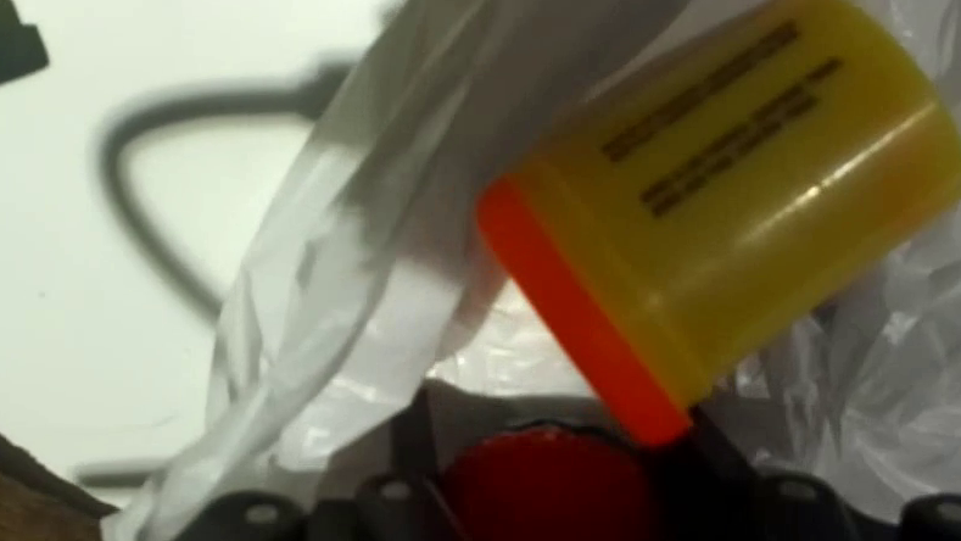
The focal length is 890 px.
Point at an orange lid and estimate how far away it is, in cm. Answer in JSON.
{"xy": [585, 307], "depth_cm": 11.5}
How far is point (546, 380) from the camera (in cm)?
15.1
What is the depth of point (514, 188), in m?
0.118
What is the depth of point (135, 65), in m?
0.169
